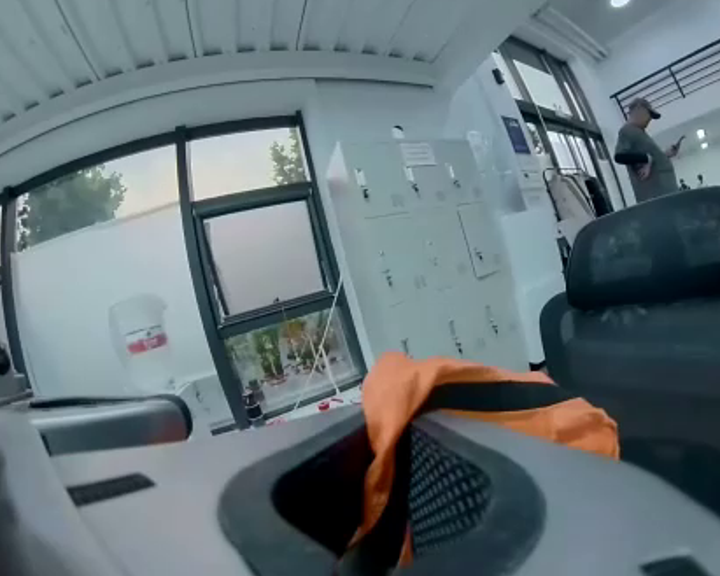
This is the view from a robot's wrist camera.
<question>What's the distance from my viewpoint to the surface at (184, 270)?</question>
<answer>1.68 metres</answer>
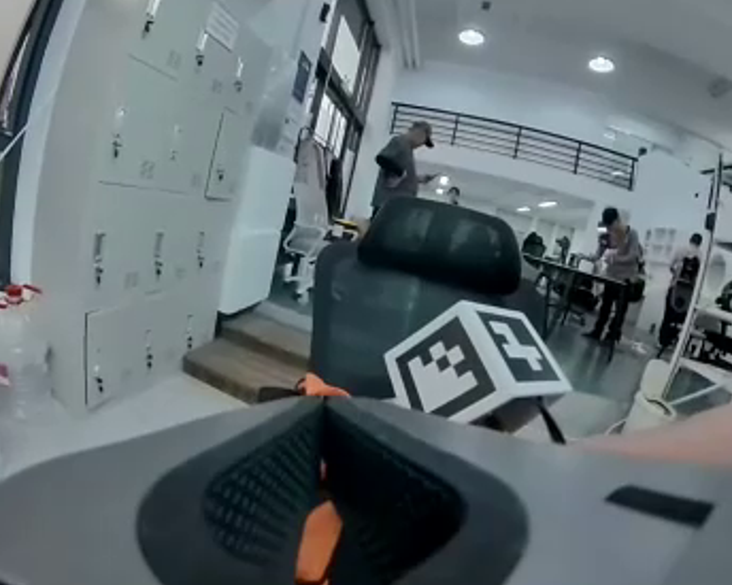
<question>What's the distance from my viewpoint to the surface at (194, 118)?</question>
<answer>1.10 metres</answer>
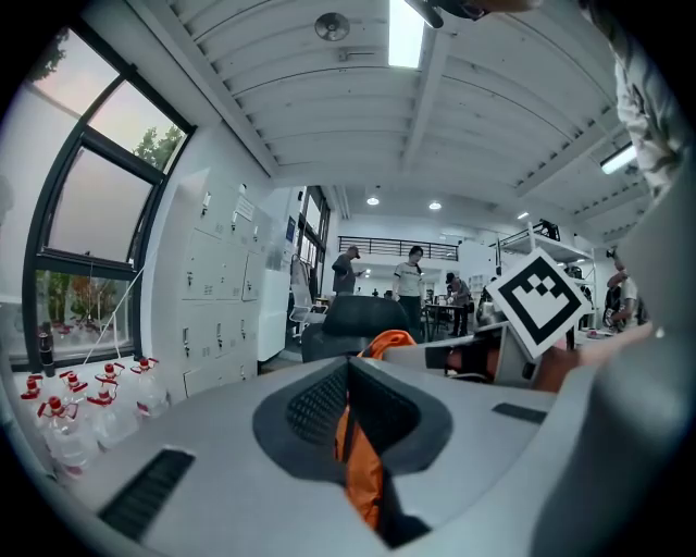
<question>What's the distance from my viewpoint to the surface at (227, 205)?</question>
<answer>1.03 metres</answer>
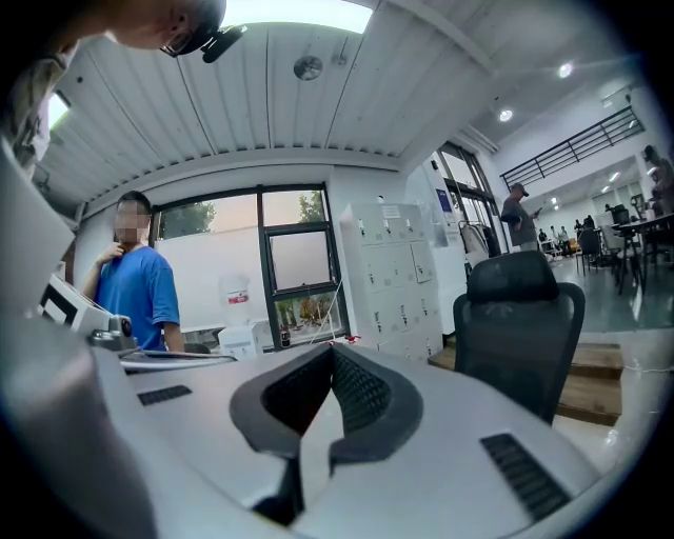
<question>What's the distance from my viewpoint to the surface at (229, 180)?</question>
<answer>1.69 metres</answer>
